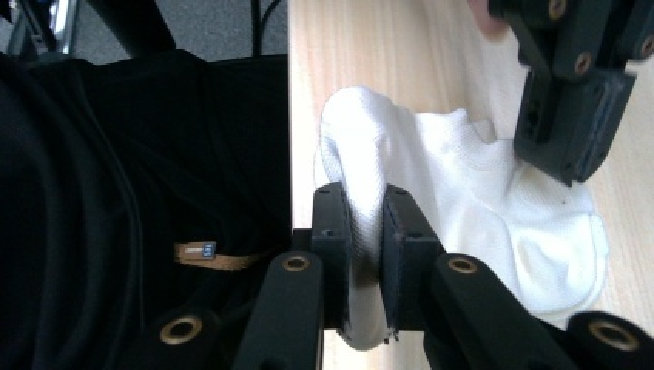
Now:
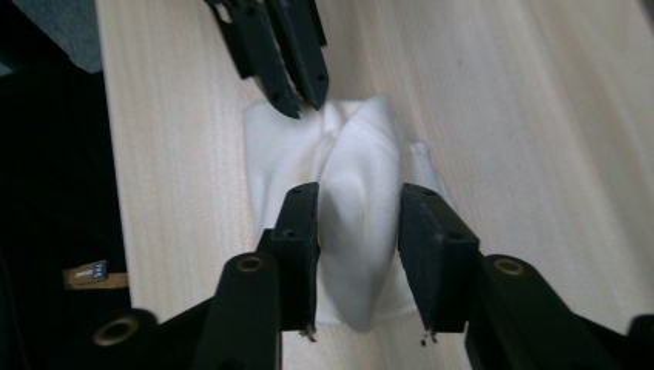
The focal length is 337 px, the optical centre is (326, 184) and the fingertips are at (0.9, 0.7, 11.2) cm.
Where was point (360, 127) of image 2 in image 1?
[606, 175]
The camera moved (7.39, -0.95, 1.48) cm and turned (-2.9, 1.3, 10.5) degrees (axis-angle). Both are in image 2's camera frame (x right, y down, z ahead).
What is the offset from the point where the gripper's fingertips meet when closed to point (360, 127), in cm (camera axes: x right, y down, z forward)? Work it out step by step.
Same point in image 1: (606, 175)
Lens distortion: small
Without the rotation = (606, 175) rotated by (2.9, -1.3, -10.5) degrees = (587, 109)
Shift in x = 587 - 360 = 227 px
Pixels from centre = 587 - 326 = 261 px
Depth = (focal length × move right - pixels from centre × move ahead) / shift = (337 × 7.39 - 261 × 1.48) / 227 = (2490.43 - 386.28) / 227 = 2104.15 / 227 = 9.3 cm
Right of the camera = (x - centre x) × depth / focal length = (360 - 326) × 9.3 / 337 = 0.9 cm
Down from the camera = (y - centre y) × depth / focal length = (127 - 184) × 9.3 / 337 = -1.6 cm
From the fingertips = (right, down, depth) - fingertips = (0.9, -1.6, 9.3) - (0.9, 0.7, 11.2) = (0.0, -2.3, -1.9) cm
Would closing now pinch that exact spot? no
